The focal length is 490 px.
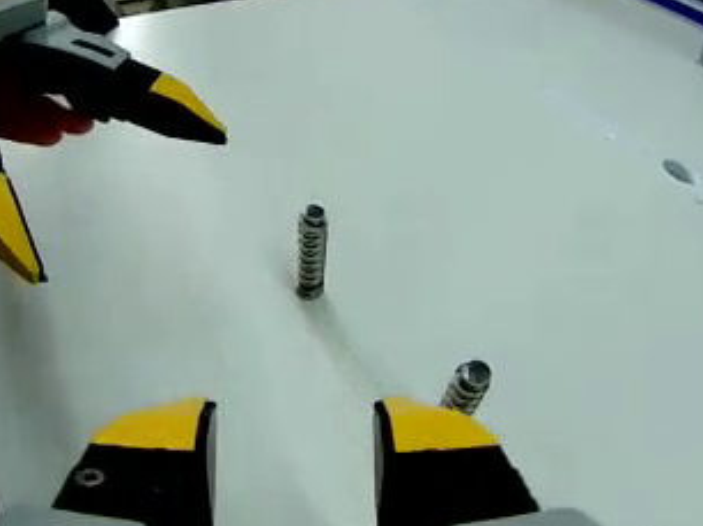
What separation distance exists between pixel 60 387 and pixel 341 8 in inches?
28.03

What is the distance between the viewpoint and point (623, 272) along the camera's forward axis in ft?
1.007

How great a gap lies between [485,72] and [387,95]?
162mm

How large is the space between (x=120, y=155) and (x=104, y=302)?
16.1cm

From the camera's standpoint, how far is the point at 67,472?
0.178 m

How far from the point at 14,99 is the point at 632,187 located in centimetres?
48.1

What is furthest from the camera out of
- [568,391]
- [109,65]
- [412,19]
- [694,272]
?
[412,19]

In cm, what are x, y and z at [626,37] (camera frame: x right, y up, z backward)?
(58.3, 42.6, -80.4)

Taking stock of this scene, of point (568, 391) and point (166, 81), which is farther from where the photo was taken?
point (568, 391)

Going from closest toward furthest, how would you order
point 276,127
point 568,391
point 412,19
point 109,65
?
point 109,65 → point 568,391 → point 276,127 → point 412,19

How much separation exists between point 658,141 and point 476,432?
20.65 inches

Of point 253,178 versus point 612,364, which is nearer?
point 612,364

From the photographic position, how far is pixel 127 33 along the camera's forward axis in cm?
58.5

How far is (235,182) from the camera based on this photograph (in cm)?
34.4

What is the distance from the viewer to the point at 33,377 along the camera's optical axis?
208 millimetres

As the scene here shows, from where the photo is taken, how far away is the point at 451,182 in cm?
36.7

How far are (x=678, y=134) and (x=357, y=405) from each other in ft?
1.731

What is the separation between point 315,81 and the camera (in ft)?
1.590

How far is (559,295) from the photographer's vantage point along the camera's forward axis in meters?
0.289

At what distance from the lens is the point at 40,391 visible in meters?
0.204

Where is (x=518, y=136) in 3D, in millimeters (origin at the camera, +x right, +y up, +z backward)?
(161, 114, -433)

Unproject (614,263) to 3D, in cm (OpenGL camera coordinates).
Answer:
(19.0, -0.8, -31.4)

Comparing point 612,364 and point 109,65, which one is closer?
point 109,65
